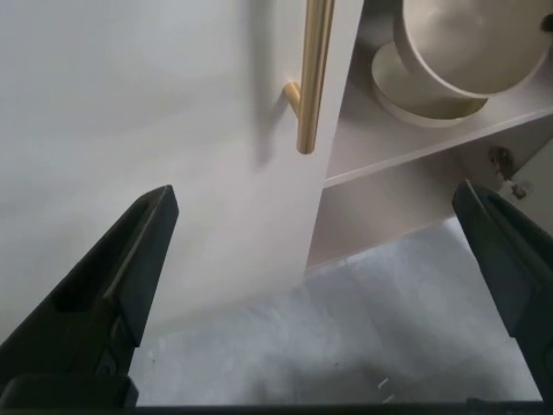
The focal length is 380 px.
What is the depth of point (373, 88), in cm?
44.6
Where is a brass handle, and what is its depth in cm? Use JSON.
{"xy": [304, 96], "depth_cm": 20.5}
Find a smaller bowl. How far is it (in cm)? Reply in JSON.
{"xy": [430, 110], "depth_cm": 43.6}
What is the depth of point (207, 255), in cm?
37.5
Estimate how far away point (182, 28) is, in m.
0.160
